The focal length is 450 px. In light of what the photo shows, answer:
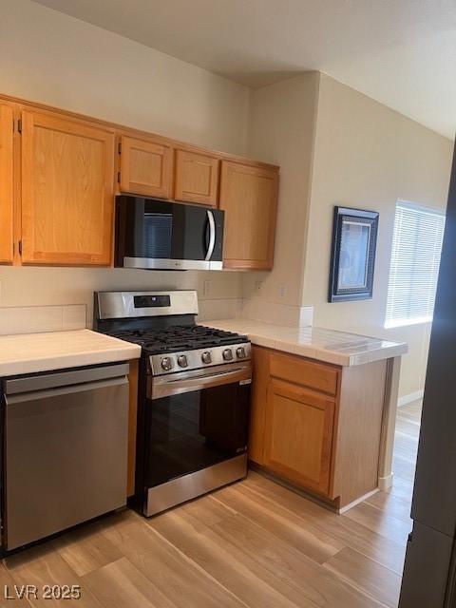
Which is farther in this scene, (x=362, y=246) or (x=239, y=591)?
(x=362, y=246)

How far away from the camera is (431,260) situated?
501 centimetres

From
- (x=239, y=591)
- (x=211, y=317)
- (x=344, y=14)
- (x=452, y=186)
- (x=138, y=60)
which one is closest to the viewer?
(x=452, y=186)

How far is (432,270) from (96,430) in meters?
4.19

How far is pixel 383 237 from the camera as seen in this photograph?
3.99m

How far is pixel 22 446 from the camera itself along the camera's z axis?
2002mm

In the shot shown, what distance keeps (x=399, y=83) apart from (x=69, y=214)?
2.53m

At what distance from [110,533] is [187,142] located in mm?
2498

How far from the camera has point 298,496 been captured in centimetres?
282

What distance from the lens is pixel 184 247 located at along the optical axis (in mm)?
2814

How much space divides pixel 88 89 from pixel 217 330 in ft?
5.48

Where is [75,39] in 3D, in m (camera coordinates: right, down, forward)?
(-0.87, -1.52, 2.60)

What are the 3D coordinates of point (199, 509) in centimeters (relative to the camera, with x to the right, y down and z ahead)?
(-16, 119, 261)

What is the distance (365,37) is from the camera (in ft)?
8.62

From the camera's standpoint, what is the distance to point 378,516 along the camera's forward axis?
2.65m

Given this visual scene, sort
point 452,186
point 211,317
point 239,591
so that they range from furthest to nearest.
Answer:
point 211,317
point 239,591
point 452,186

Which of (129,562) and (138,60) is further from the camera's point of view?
(138,60)

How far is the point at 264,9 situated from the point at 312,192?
48.0 inches

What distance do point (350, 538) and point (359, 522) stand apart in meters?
0.19

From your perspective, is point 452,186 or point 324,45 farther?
point 324,45

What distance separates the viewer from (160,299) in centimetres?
307

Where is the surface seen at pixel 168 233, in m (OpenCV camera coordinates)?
(-0.36, -0.43, 2.73)

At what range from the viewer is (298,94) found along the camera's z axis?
3258mm
